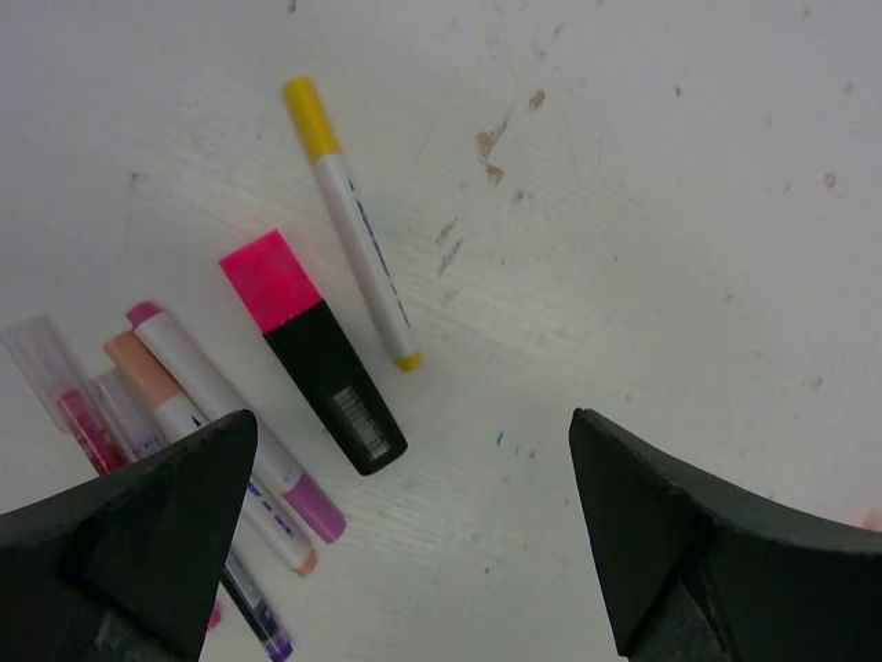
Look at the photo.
The estimated distance from the orange cap at 157,386 to the yellowish pen cap at 301,95 is 124mm.
Physically, the orange cap at 157,386 is about 30mm in length.
